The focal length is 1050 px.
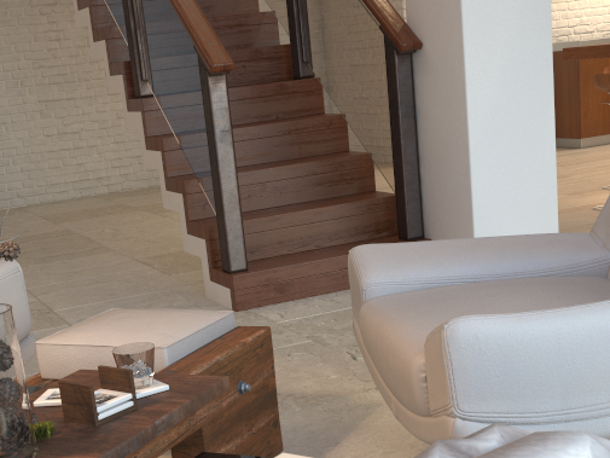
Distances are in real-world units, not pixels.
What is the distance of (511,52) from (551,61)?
0.69 ft

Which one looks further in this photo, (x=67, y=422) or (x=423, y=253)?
(x=423, y=253)

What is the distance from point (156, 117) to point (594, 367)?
368 centimetres

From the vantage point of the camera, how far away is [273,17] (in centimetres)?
610

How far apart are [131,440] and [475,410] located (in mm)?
646

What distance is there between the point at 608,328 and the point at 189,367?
38.1 inches

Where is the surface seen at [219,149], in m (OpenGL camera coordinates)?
(-0.36, 0.33, -4.50)

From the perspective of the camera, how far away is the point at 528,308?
2.38 meters

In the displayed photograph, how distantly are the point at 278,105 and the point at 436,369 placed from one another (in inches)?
147

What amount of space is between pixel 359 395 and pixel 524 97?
1914 mm

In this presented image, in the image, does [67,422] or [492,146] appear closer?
[67,422]

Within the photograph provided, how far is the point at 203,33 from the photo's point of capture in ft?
14.8

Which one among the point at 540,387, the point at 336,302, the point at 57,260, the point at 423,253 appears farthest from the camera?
the point at 57,260

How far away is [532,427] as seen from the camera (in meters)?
1.98

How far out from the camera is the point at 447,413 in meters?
1.99

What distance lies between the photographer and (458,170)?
465 cm

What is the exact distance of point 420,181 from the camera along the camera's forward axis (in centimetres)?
495

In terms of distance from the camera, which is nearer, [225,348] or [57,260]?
[225,348]

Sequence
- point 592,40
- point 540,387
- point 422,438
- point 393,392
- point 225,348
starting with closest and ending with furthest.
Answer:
point 540,387, point 422,438, point 393,392, point 225,348, point 592,40

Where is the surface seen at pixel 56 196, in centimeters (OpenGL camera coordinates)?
(-228, 29, -965)

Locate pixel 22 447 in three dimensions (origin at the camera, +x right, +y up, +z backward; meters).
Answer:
(-0.50, -0.39, -1.82)

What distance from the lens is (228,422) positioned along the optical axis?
2554mm

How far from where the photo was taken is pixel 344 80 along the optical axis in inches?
211
